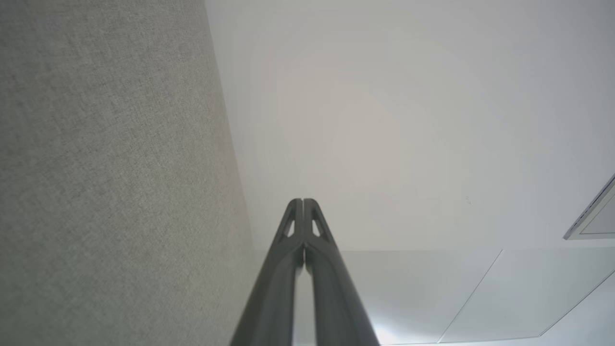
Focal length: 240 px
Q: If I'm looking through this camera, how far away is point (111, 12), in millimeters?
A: Roughly 155 mm.
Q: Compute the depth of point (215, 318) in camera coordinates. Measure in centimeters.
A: Roughly 32.1 cm.
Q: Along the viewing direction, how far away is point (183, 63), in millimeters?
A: Depth: 255 mm.
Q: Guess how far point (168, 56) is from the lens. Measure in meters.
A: Its depth is about 0.225 m.
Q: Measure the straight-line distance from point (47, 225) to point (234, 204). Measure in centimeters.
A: Estimated: 30.5 cm.
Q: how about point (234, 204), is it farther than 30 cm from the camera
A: yes
